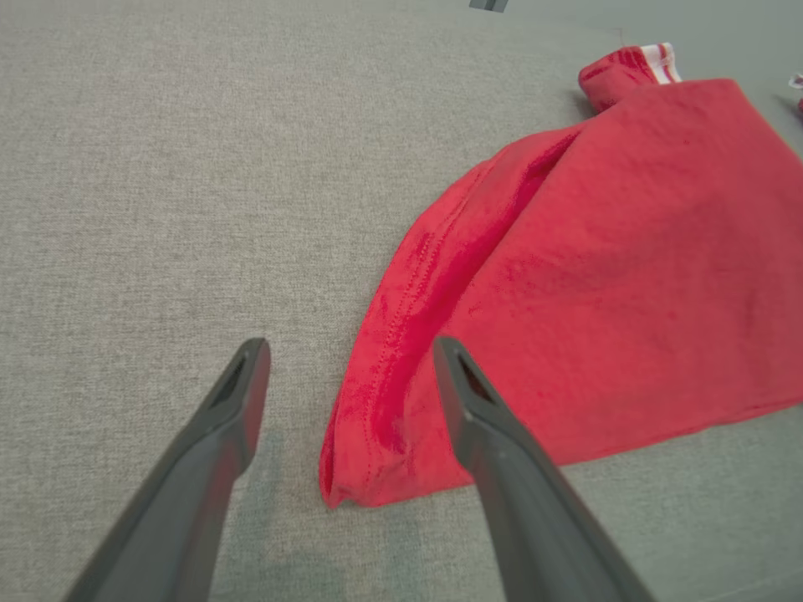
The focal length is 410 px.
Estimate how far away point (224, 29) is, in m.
0.27
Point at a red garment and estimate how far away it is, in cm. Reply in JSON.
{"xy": [650, 278], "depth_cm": 17.1}
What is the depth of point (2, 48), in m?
0.23
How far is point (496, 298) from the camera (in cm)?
16.2
